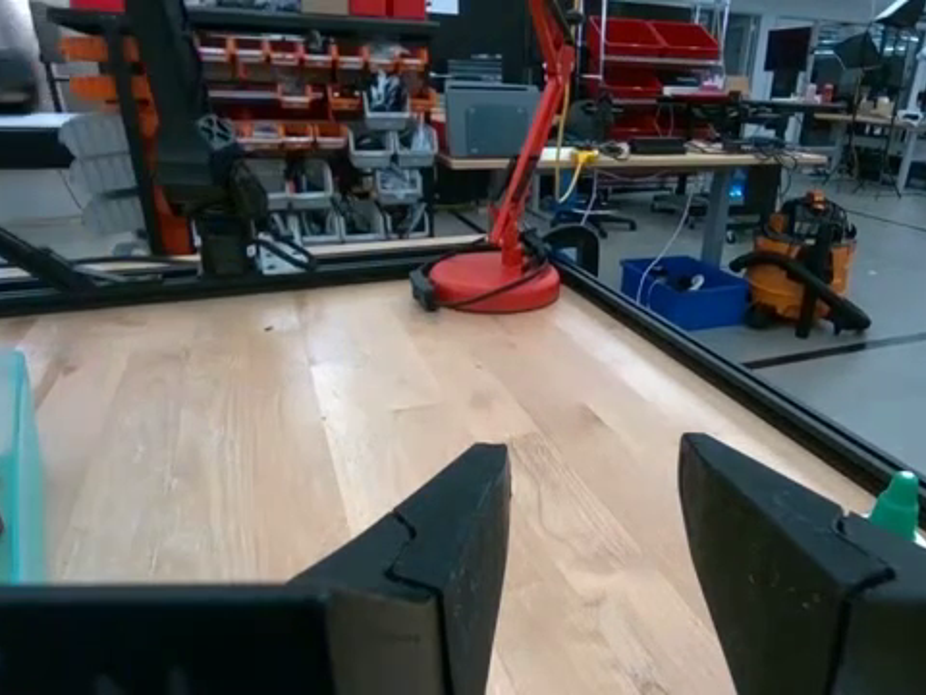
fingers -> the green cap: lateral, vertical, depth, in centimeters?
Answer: 10.1 right, 5.9 down, 6.7 forward
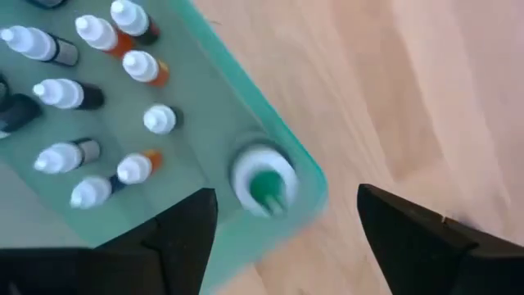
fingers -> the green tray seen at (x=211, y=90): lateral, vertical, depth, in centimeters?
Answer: 5.0 left, 2.6 up, 10.6 forward
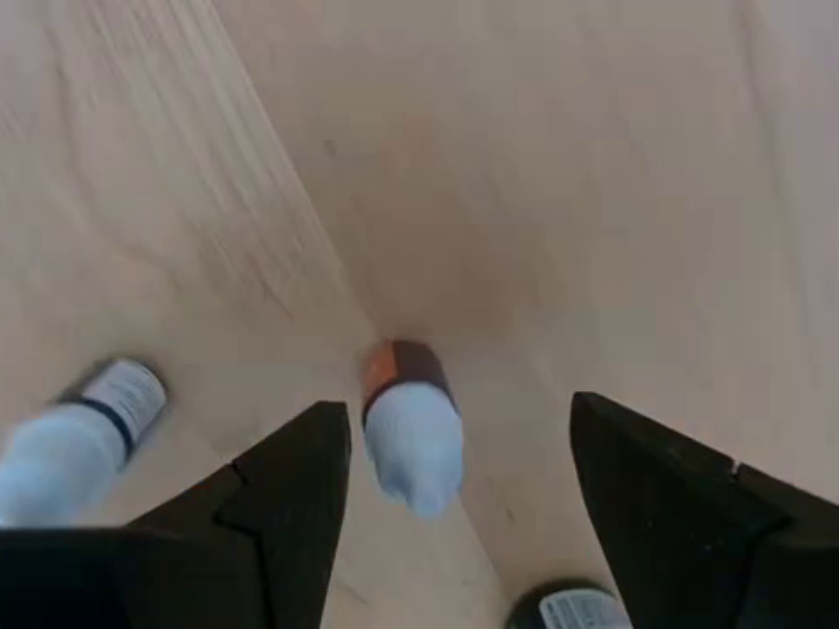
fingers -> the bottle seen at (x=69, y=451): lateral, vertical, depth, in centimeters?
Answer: 7.3 left, 0.4 down, 0.7 back
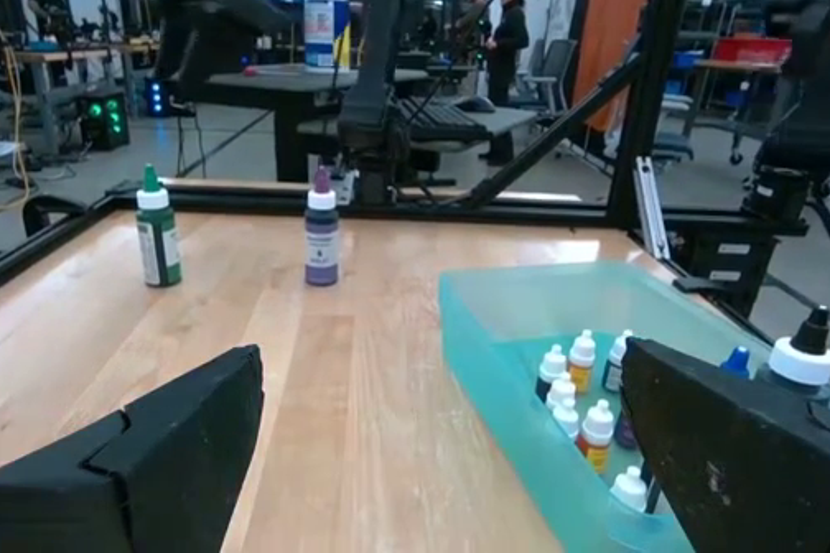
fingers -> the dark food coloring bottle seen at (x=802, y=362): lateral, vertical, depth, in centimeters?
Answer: 21.5 right, 9.4 down, 15.5 forward
